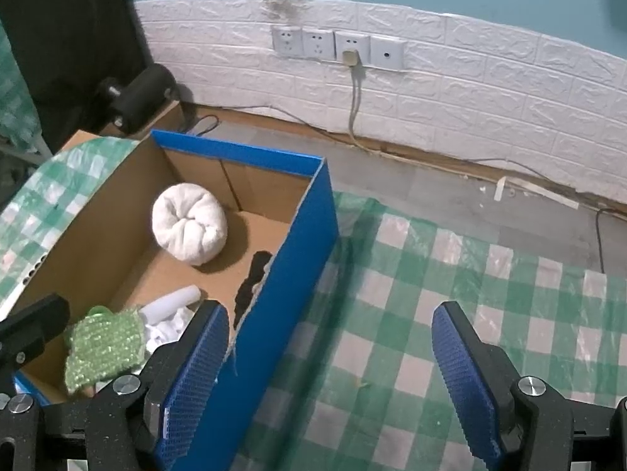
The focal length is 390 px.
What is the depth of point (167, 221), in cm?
38.0
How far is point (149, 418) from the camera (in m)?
0.067
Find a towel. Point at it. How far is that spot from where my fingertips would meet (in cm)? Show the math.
Where the fingertips would meet: pixel (334, 318), depth ≈ 12.9 cm
Towel: pixel (189, 224), depth ≈ 38.4 cm
Ahead = object depth - fingertip depth = 38.4 - 12.9 = 25.5 cm
Right of the fingertips ≈ -14.8 cm
Down from the fingertips ≈ -2.3 cm
Distance = √(ahead² + right² + down²) = √(25.5² + (-14.8)² + (-2.3)²) = 29.6 cm
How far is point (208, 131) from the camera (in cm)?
115.5
